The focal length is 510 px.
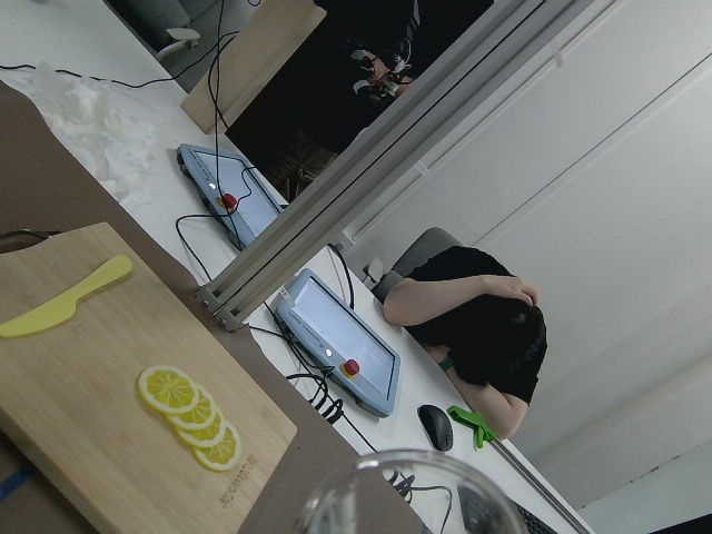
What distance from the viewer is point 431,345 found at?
54.74 inches

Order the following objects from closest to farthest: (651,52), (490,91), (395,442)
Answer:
(490,91) < (395,442) < (651,52)

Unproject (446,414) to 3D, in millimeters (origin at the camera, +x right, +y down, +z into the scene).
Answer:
(210, 350, 1208)

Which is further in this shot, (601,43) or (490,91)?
(601,43)

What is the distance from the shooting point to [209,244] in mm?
938

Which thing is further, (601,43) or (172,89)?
(601,43)

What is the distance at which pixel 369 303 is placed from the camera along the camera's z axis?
1299 millimetres

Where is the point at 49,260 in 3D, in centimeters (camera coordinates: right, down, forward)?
(-29.4, -0.4, 49.2)

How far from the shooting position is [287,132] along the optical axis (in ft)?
5.096

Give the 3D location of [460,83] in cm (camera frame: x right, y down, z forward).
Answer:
(10.0, -17.7, 50.3)

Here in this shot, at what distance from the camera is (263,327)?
89.3 centimetres

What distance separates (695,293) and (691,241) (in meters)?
0.243

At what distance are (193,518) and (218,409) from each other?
11.0cm

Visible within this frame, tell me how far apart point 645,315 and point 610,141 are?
32.78 inches

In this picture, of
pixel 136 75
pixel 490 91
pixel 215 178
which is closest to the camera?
pixel 490 91

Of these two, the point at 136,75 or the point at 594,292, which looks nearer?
the point at 136,75

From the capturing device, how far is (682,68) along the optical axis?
6.837ft

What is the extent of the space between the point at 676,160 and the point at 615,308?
70.9 centimetres

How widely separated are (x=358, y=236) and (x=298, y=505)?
2.094 m

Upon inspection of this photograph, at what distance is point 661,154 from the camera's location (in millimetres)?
2191

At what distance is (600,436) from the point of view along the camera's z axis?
2228 mm

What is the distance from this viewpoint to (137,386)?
0.474 m

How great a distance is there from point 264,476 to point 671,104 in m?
2.310
